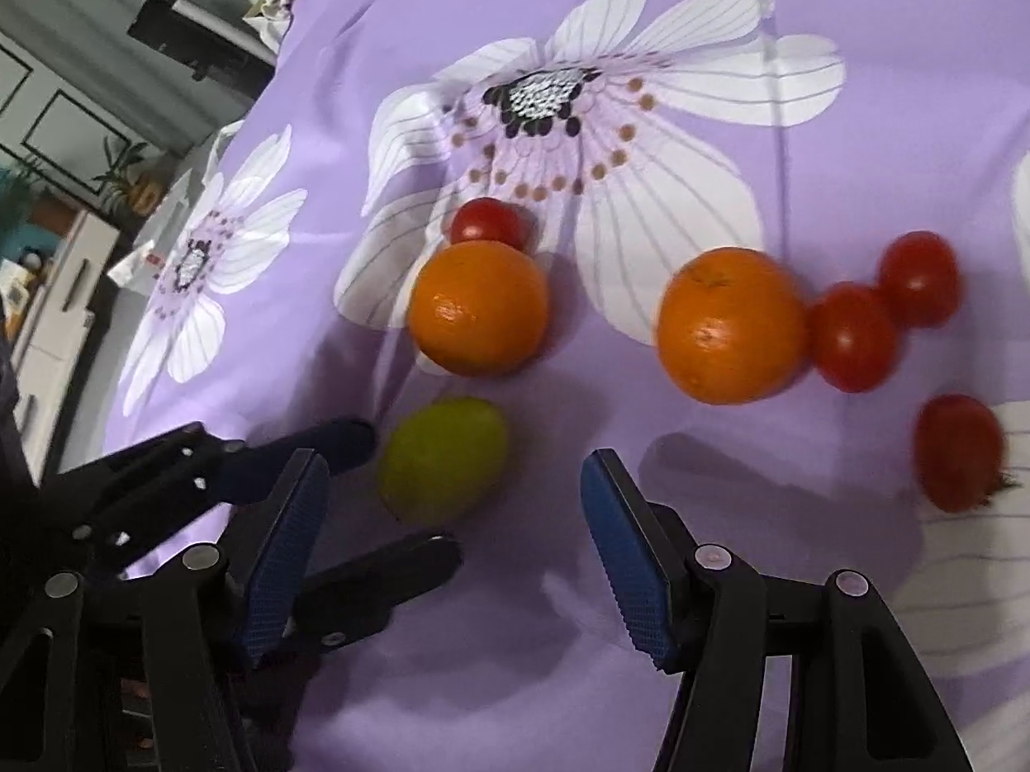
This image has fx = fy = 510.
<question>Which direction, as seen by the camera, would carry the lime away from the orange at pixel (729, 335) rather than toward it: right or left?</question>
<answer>left</answer>
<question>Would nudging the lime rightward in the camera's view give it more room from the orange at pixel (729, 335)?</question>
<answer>no</answer>
